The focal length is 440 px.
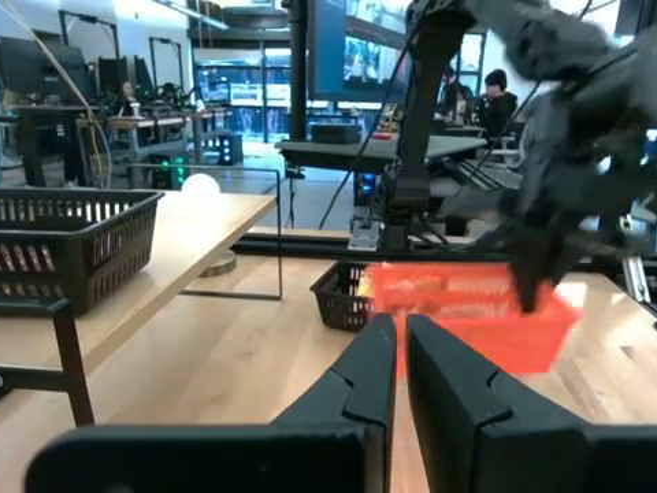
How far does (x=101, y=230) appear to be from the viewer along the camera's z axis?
0.256 meters

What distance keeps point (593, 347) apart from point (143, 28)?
4617 millimetres

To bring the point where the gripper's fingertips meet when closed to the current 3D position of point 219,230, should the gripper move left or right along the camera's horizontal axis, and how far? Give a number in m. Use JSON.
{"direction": "left", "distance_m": 0.121}

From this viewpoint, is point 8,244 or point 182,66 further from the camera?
point 182,66

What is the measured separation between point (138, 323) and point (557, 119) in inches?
14.19

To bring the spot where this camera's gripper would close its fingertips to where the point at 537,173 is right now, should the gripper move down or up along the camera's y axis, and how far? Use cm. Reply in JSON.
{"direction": "up", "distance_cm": 8.4}

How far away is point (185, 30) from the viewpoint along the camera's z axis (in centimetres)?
427.3

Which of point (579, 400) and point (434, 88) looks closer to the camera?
point (579, 400)

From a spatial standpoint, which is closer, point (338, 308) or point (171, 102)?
point (338, 308)

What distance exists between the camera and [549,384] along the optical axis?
440mm

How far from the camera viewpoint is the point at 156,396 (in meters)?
0.430

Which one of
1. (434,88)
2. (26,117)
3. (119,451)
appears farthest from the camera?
(26,117)

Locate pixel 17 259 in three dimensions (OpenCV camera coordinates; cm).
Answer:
(-16.3, 0.7, 24.1)

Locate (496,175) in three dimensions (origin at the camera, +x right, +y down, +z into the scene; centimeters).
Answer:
(41.0, -17.2, 105.6)

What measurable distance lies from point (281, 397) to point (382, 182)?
17.47 inches

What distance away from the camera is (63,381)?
8.40 inches

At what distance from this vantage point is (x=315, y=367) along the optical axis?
47.2 centimetres

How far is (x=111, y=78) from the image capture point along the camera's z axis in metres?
3.919

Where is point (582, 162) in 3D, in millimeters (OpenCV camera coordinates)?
(207, -69, 346)

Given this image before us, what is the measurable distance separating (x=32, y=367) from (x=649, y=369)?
562 mm

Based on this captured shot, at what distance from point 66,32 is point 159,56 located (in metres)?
0.725

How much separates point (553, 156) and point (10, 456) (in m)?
0.504

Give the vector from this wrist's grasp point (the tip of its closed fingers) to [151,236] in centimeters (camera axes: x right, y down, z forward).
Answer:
(-14.6, -2.8, 22.3)

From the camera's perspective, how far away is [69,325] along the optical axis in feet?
0.688

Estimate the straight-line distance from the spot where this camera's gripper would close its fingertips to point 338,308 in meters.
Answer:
0.428

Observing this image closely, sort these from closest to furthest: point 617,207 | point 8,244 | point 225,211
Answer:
point 8,244 → point 617,207 → point 225,211

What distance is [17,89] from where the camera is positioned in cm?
346.0
